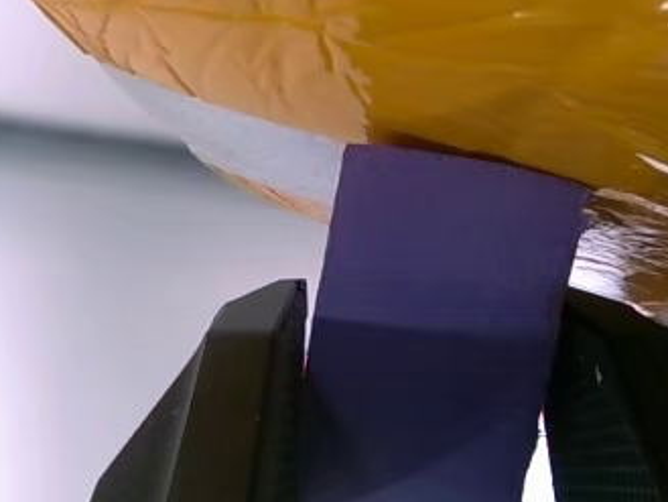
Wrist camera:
Question: How far away from the viewer does the surface at (195, 61) sit in inches? Tell me briefly.
Answer: In camera coordinates, the surface at (195, 61) has a depth of 3.2 inches.

Question: Find the depth of the surface at (376, 106). Report lengths in inches. Tell me briefly.
Answer: From where the picture was taken, the surface at (376, 106) is about 2.9 inches away.

Question: Could you estimate how far the surface at (364, 307) is from the camera in inches? Tell me briefly.
Answer: The z-distance from the camera to the surface at (364, 307) is 3.3 inches.

